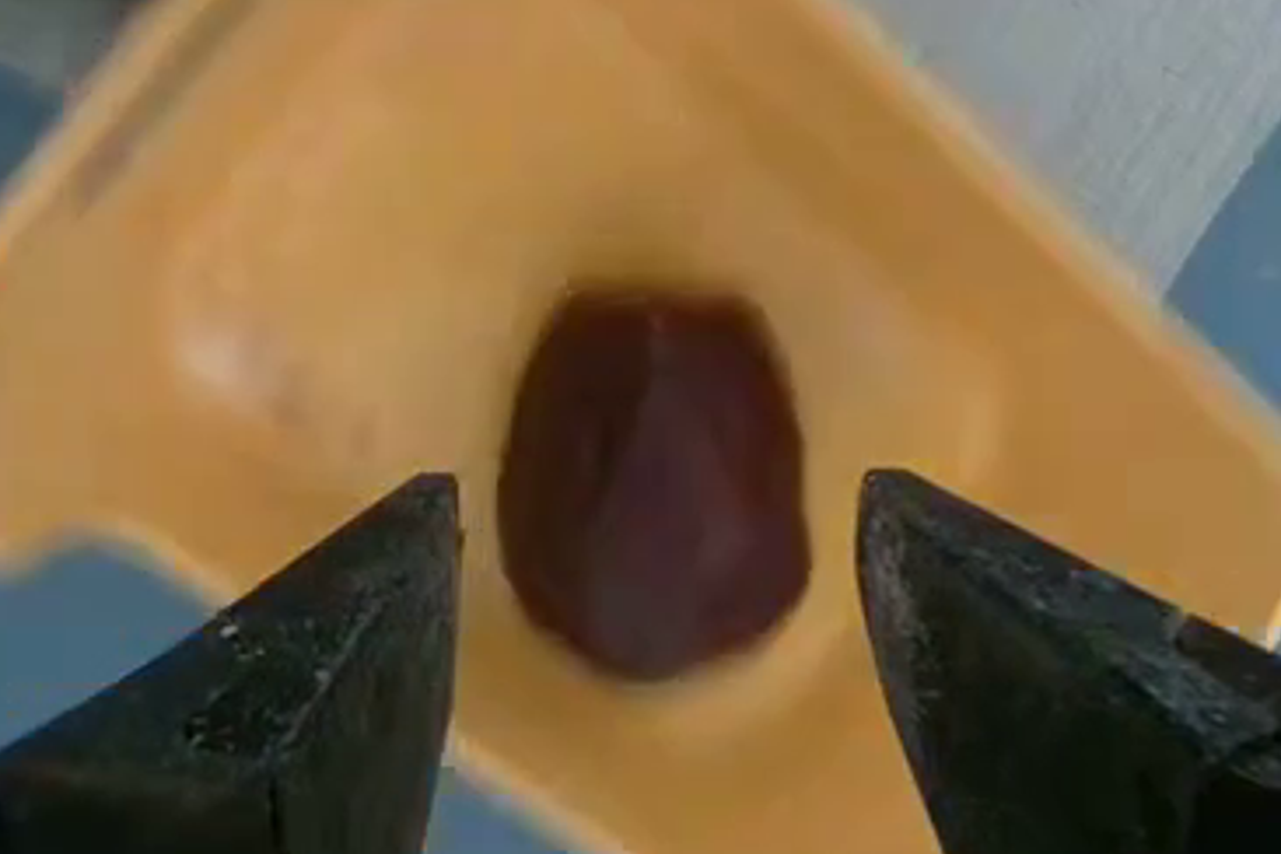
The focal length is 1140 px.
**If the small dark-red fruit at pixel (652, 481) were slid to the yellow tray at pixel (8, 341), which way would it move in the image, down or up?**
Up.

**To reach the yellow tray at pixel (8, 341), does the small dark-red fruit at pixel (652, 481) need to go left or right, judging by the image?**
Left.

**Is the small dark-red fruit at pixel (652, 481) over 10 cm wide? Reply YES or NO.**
NO.

